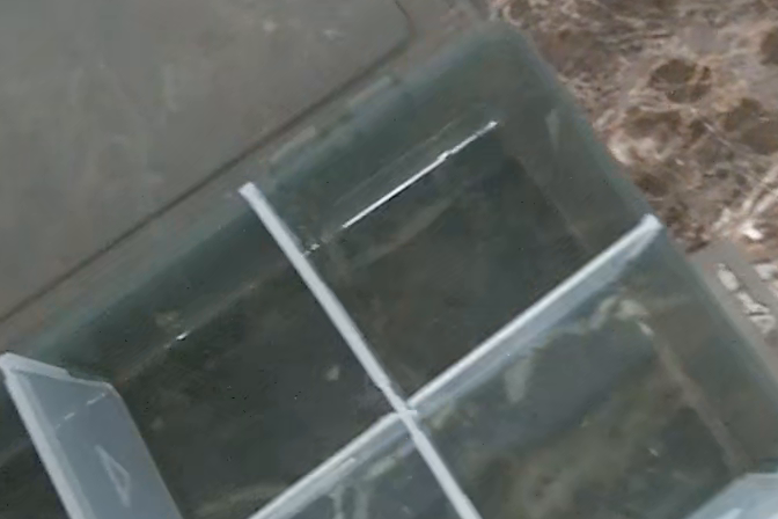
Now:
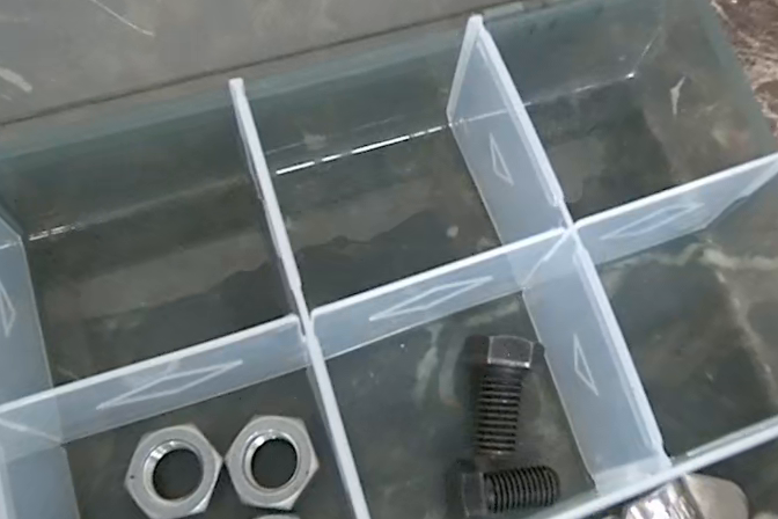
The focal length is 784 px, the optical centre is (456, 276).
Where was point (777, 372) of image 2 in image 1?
[729, 426]
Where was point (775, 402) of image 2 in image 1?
[732, 466]
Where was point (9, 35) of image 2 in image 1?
out of view
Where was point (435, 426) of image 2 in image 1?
out of view
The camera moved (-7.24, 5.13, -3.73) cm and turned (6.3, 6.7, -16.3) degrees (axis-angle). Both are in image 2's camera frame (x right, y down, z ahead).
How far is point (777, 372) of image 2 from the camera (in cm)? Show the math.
Same point in image 1: (729, 426)
Lens distortion: small, but non-square pixels can throw off triangulation
Estimated depth ≈ 25.9 cm
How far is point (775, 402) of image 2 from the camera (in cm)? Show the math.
Same point in image 1: (732, 466)
Lens distortion: small, but non-square pixels can throw off triangulation
Estimated depth ≈ 26.0 cm
